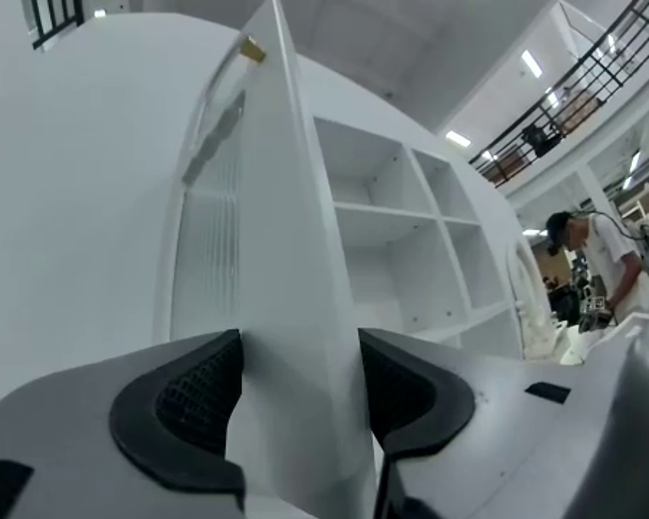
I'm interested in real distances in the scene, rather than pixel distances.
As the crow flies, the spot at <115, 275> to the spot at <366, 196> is 2.8 ft.
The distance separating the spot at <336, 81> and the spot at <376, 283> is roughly 4.6 ft.
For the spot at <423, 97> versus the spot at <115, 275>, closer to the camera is the spot at <115, 275>.
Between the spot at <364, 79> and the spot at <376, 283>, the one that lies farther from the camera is the spot at <364, 79>.
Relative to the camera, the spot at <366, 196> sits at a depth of 2.8 ft.
